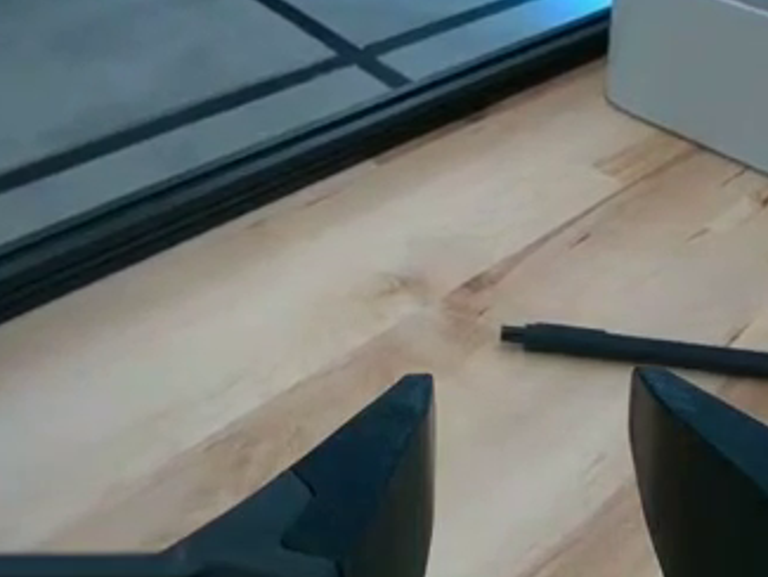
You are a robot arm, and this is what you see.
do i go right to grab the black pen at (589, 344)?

yes

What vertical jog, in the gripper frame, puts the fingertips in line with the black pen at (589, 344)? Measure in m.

down 0.07

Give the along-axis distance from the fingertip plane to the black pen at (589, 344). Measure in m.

0.17

